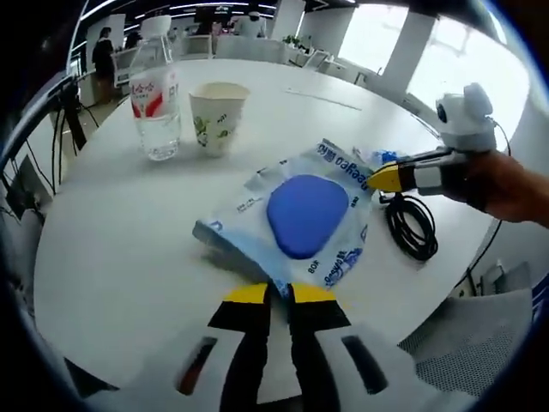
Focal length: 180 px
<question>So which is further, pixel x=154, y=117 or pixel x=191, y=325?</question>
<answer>pixel x=154, y=117</answer>
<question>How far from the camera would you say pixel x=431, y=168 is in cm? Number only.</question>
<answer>13.2</answer>
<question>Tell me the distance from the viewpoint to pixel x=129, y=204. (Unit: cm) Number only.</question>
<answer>14.2</answer>
